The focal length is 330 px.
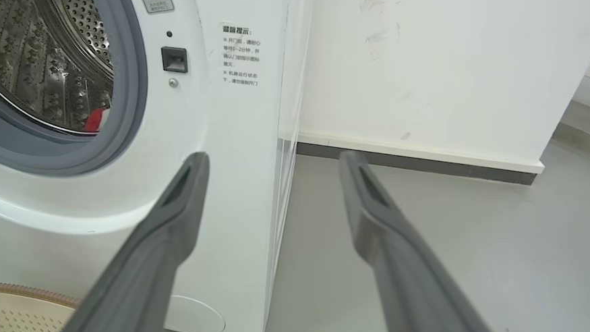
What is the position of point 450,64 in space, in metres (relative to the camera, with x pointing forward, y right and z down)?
(0.808, 0.370, -0.245)

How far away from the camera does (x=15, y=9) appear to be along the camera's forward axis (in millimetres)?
536

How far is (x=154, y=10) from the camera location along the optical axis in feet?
0.853

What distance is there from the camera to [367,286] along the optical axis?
68.3 centimetres

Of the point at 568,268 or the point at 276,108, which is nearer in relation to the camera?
the point at 276,108

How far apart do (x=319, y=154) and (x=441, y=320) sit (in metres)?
0.956

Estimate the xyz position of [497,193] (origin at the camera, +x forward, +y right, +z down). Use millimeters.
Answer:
(950, 552, 72)

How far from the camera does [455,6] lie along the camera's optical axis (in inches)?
28.84

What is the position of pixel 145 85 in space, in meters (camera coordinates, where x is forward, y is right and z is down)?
(0.304, -0.144, -0.078)

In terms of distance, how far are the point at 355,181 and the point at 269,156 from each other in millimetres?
217

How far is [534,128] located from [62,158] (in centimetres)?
101.7

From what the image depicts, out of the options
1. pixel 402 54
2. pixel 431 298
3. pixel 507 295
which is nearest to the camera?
pixel 431 298

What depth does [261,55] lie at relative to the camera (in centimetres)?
25.4

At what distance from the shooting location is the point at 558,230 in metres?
0.851

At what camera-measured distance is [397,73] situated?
840 mm

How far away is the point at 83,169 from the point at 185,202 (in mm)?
363

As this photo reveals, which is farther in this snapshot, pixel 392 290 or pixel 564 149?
pixel 564 149

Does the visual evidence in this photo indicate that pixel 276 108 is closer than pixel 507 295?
Yes

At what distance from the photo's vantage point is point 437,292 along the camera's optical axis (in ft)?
0.231

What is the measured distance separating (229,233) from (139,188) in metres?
0.121

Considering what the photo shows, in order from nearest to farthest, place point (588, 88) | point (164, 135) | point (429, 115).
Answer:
1. point (164, 135)
2. point (429, 115)
3. point (588, 88)

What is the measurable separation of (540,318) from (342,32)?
713mm

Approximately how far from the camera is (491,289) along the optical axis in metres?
0.700
